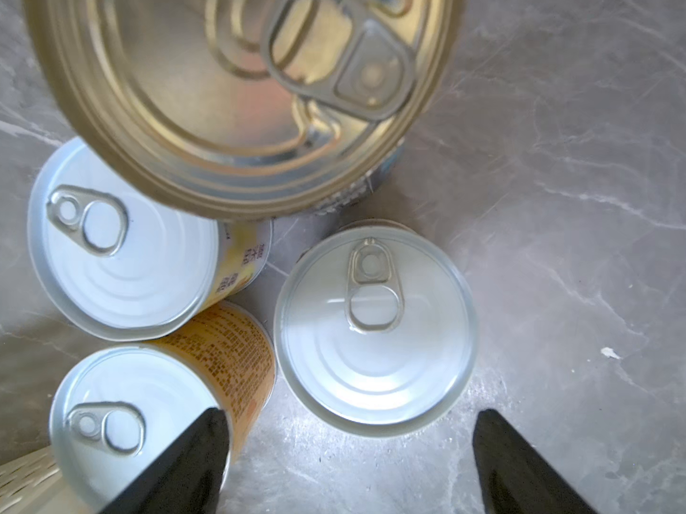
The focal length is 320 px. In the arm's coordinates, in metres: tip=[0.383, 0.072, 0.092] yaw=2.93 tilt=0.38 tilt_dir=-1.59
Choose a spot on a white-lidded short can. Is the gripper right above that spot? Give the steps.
White-lidded short can: at (375, 325)
Where the gripper would land: (351, 375)
Offset right in the picture ≈ 0.009 m
Offset up in the picture ≈ 0.018 m
Picture right, in the arm's axes = (cos(yaw), sin(yaw)) = (cos(2.93), sin(2.93)) = (-0.978, 0.210)
Picture up, in the arm's axes = (-sin(yaw), cos(yaw)) = (-0.210, -0.978)
Move = offset right × picture right + offset up × picture up = 0.009 × (-0.978, 0.210) + 0.018 × (-0.210, -0.978) = (-0.013, -0.016) m
New position = tip + move = (0.383, 0.072) + (-0.013, -0.016) = (0.370, 0.056) m
Distance to move = √((-0.013)² + (-0.016)²) = 0.021 m
Lined up (within 0.02 m)? 0.021 ≥ 0.02, so no
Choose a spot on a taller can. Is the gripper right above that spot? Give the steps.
Taller can: at (242, 78)
Where the gripper would land: (351, 375)
Offset right in the picture ≈ -0.021 m
Offset up in the picture ≈ 0.085 m
Picture right, in the arm's axes = (cos(yaw), sin(yaw)) = (cos(2.93), sin(2.93)) = (-0.978, 0.210)
Picture up, in the arm's axes = (-sin(yaw), cos(yaw)) = (-0.210, -0.978)
Move = offset right × picture right + offset up × picture up = -0.021 × (-0.978, 0.210) + 0.085 × (-0.210, -0.978) = (0.003, -0.088) m
New position = tip + move = (0.383, 0.072) + (0.003, -0.088) = (0.386, -0.016) m
Distance to move = √(0.003² + (-0.088)²) = 0.088 m
Lined up (within 0.02 m)? 0.088 ≥ 0.02, so no
